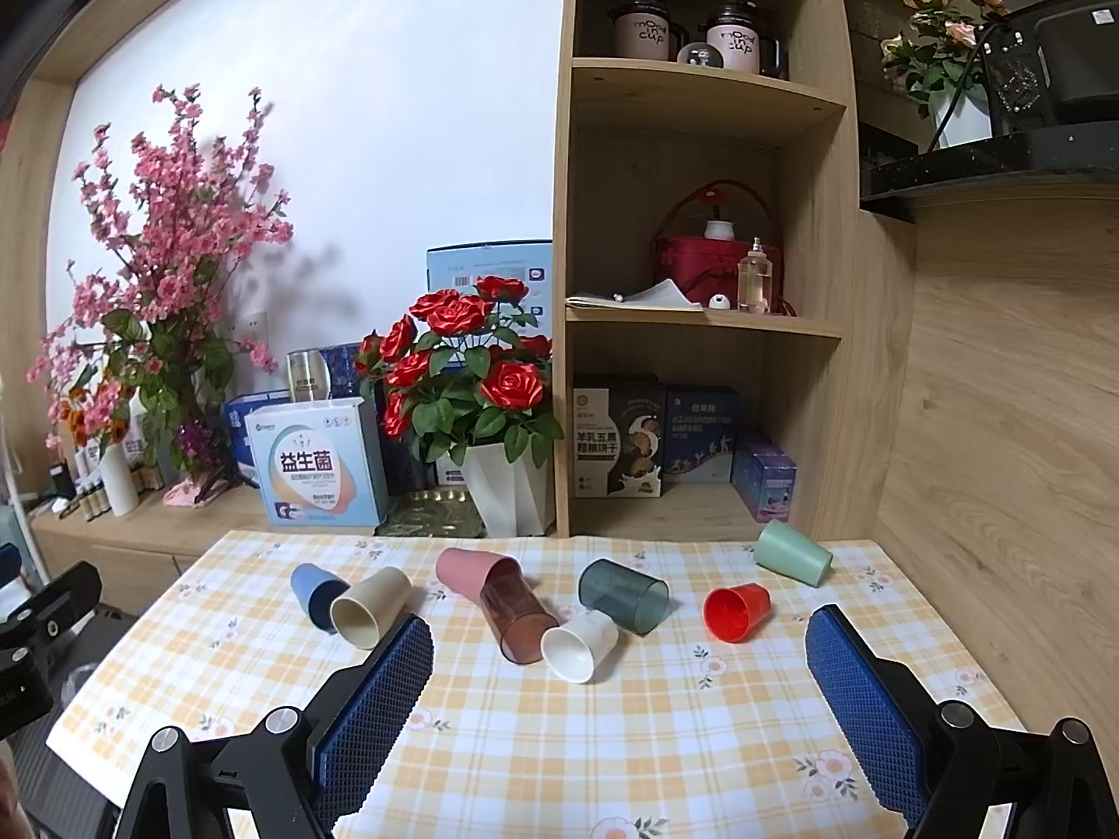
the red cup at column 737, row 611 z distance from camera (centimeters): 58.1
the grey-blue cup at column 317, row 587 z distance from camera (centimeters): 50.3
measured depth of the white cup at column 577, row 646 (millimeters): 500
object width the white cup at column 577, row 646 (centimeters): 5.9
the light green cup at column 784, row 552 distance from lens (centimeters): 66.3
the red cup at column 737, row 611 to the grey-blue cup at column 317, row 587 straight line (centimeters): 52.5
